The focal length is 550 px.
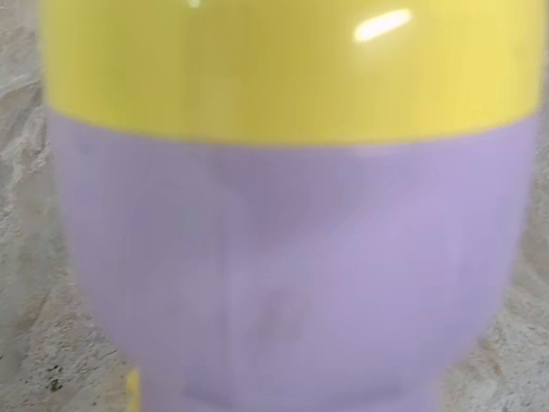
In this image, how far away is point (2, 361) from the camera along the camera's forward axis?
0.26 metres

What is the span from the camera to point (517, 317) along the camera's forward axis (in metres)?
0.28

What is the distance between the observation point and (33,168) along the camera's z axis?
0.29 metres

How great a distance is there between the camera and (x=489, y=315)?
69mm

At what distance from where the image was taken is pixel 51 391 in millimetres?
258

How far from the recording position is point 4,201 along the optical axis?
0.28 m

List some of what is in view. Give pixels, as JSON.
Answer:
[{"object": "purple flashlight", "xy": [290, 253]}]

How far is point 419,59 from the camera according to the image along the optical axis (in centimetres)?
5.2

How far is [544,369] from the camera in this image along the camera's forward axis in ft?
0.89
